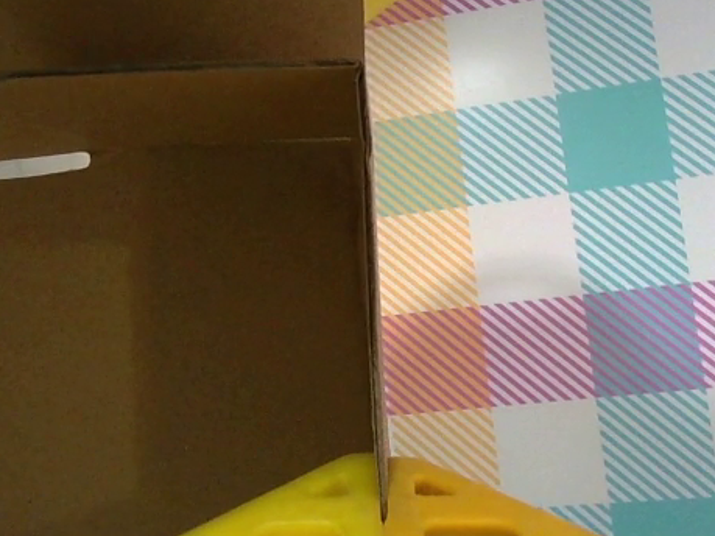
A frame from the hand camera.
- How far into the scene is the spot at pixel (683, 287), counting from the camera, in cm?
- 49.9 centimeters
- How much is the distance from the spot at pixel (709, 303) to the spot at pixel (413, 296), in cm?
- 24.5 centimeters
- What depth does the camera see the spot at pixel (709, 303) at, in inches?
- 19.5 inches
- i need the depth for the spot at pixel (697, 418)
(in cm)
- 49.3 centimeters
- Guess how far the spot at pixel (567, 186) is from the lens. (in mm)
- 520 millimeters
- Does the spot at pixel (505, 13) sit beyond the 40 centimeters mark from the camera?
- yes
